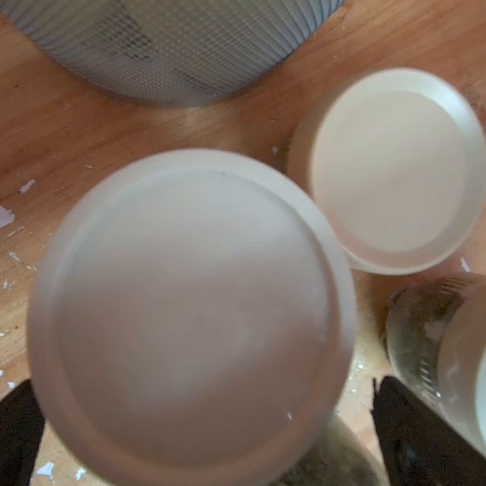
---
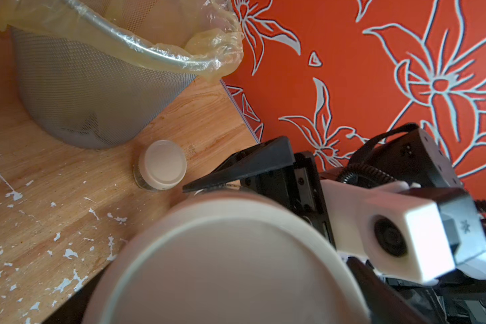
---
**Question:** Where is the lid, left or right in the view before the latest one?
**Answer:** right

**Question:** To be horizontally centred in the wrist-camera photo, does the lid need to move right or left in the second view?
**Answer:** right

